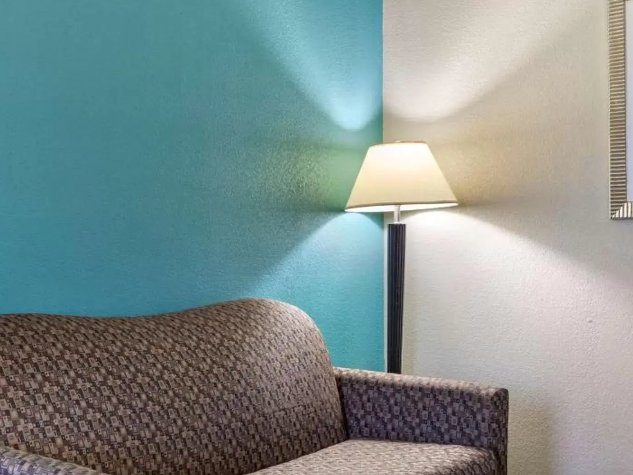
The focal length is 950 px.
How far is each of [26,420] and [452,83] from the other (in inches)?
86.1

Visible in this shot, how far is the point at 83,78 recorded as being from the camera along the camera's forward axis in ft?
8.44

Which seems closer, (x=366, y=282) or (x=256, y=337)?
(x=256, y=337)

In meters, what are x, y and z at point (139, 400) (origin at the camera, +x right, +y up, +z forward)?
(-0.44, -0.41, 2.34)

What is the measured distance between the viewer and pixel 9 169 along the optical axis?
2.36 metres

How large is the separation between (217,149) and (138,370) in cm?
89

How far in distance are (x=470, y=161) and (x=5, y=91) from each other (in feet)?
6.03

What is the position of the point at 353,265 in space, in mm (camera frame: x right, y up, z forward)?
(135, -105, 3629)

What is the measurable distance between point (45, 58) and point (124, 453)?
1.05 metres

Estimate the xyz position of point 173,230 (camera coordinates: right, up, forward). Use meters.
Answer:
(-0.43, 0.02, 2.86)

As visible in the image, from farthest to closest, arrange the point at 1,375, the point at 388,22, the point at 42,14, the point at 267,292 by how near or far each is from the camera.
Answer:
1. the point at 388,22
2. the point at 267,292
3. the point at 42,14
4. the point at 1,375

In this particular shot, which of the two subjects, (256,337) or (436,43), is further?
(436,43)

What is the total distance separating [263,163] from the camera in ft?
10.5

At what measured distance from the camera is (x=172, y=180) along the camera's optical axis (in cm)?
286

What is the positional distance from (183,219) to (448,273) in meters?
1.18

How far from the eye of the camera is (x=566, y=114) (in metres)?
3.41

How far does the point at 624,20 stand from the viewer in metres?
3.30

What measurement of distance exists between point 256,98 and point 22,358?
138 cm

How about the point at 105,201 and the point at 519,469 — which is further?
the point at 519,469

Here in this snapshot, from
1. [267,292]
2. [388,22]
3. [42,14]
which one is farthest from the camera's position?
[388,22]

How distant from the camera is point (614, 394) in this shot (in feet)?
10.8

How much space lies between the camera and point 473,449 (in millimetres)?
2764

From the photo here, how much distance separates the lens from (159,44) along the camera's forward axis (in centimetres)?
283
